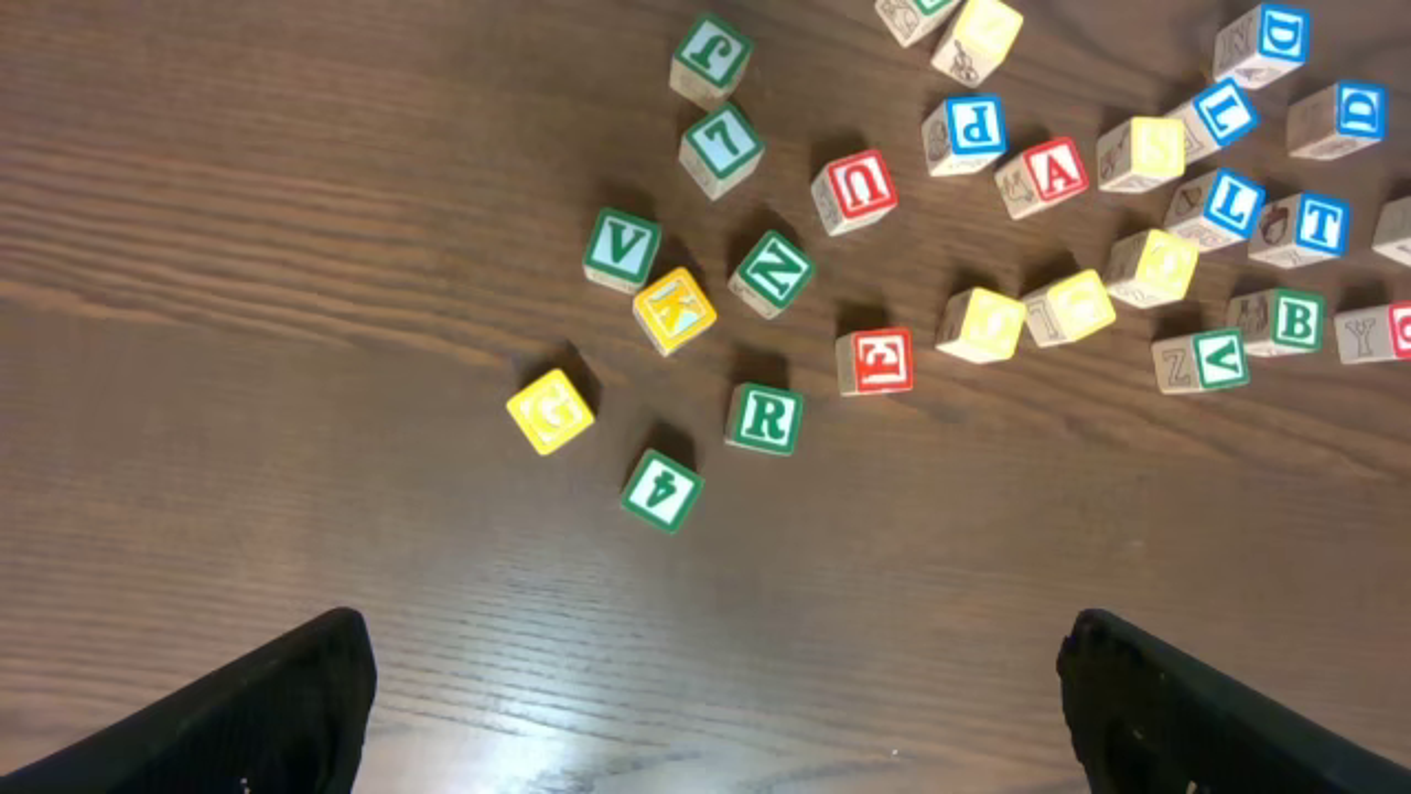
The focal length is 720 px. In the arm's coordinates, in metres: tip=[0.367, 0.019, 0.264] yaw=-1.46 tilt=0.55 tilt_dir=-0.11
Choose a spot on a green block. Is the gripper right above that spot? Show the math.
Green block: at (664, 488)
Spot straight below the gripper: (637, 510)
Gap right in the image ≈ 0.013 m
Gap up in the image ≈ 0.010 m
Image right, in the arm's axes = (cos(yaw), sin(yaw)) = (cos(-1.46), sin(-1.46)) = (0.111, -0.994)
Image up, in the arm's axes = (-sin(yaw), cos(yaw)) = (0.994, 0.111)
Move = gap right × image right + gap up × image up = 0.013 × (0.111, -0.994) + 0.010 × (0.994, 0.111) = (0.011, -0.012) m
Goal = tip + move = (0.367, 0.019) + (0.011, -0.012) = (0.378, 0.007) m
Length of the move = √(0.011² + (-0.012)²) = 0.016 m
Lined up (within 0.02 m)? 0.016 < 0.02, so yes
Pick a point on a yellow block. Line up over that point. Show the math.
Yellow block: at (1081, 301)
Spot straight below the gripper: (637, 510)
Gap right in the image ≈ 0.224 m
Gap up in the image ≈ 0.107 m
Image right, in the arm's axes = (cos(yaw), sin(yaw)) = (cos(-1.46), sin(-1.46)) = (0.111, -0.994)
Image up, in the arm's axes = (-sin(yaw), cos(yaw)) = (0.994, 0.111)
Move = gap right × image right + gap up × image up = 0.224 × (0.111, -0.994) + 0.107 × (0.994, 0.111) = (0.131, -0.211) m
Goal = tip + move = (0.367, 0.019) + (0.131, -0.211) = (0.498, -0.192) m
Length of the move = √(0.131² + (-0.211)²) = 0.248 m
Already lined up (within 0.02 m)? 0.248 ≥ 0.02, so no
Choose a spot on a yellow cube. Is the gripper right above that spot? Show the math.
Yellow cube: at (552, 411)
Spot straight below the gripper: (637, 510)
Gap right in the image ≈ -0.039 m
Gap up in the image ≈ 0.045 m
Image right, in the arm's axes = (cos(yaw), sin(yaw)) = (cos(-1.46), sin(-1.46)) = (0.111, -0.994)
Image up, in the arm's axes = (-sin(yaw), cos(yaw)) = (0.994, 0.111)
Move = gap right × image right + gap up × image up = -0.039 × (0.111, -0.994) + 0.045 × (0.994, 0.111) = (0.040, 0.044) m
Goal = tip + move = (0.367, 0.019) + (0.040, 0.044) = (0.407, 0.063) m
Length of the move = √(0.040² + 0.044²) = 0.059 m
Lined up (within 0.02 m)? 0.059 ≥ 0.02, so no
